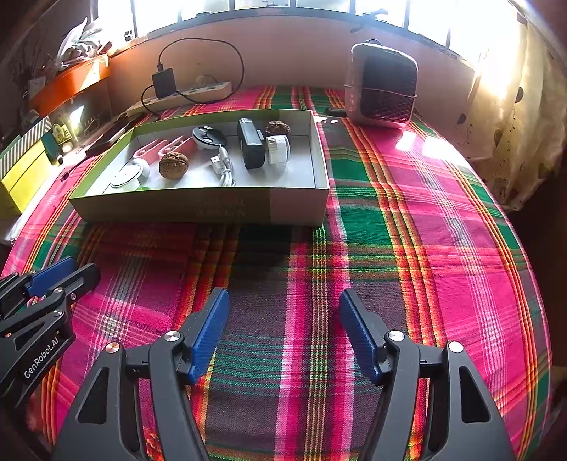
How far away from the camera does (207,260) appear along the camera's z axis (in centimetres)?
14.0

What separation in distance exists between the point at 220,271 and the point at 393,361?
11.0 cm

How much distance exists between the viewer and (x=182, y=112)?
1.065ft

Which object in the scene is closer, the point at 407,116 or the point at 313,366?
the point at 313,366

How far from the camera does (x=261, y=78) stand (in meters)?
0.428

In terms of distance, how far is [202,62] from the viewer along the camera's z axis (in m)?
0.382

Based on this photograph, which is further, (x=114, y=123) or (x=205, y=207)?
(x=114, y=123)

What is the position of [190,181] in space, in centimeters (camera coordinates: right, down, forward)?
(-8.7, -5.4, 19.0)

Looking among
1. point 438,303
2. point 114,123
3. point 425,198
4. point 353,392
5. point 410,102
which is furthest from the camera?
point 114,123

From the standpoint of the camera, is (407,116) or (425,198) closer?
(425,198)

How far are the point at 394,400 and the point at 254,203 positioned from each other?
5.06 inches

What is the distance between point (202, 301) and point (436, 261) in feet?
0.553

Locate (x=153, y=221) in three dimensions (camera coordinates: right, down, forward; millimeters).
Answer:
(-106, -13, 157)

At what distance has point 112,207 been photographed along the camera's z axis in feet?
0.467

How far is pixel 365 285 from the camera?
0.129 metres

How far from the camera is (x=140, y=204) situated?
14.0cm

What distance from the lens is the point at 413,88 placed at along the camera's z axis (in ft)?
0.731

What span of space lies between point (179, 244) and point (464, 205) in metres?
0.285

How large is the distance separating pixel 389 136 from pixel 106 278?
0.372 m

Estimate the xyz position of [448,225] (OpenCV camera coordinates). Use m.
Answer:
(0.156, -0.012, 0.161)

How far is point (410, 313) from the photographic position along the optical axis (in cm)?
11.5

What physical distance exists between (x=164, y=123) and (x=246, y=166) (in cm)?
14.5

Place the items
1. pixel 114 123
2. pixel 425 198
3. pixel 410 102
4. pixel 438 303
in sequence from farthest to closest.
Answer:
1. pixel 114 123
2. pixel 410 102
3. pixel 425 198
4. pixel 438 303
